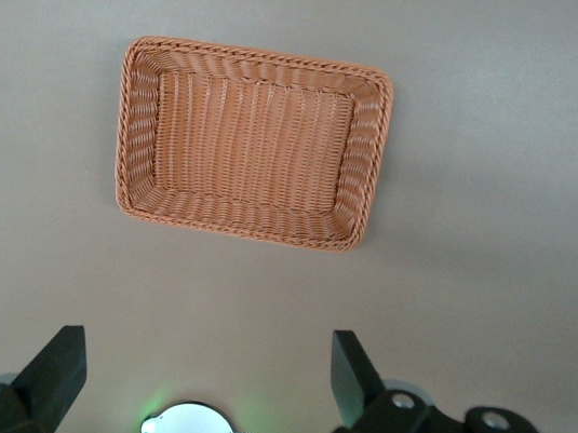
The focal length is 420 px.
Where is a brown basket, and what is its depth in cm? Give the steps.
Location: (255, 144)
Opposite edges: (119, 124), (379, 162)
Size in pixels = sqrt((379 - 119)^2 + (162 - 124)^2) = 263 px
Physical size: about 34.4 cm
Distance from the camera = focal length * physical size / size in pixels = 420 * 34.4 / 263 = 54.9 cm
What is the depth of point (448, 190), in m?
0.595
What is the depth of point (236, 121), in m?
0.598
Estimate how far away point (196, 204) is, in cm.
61.2
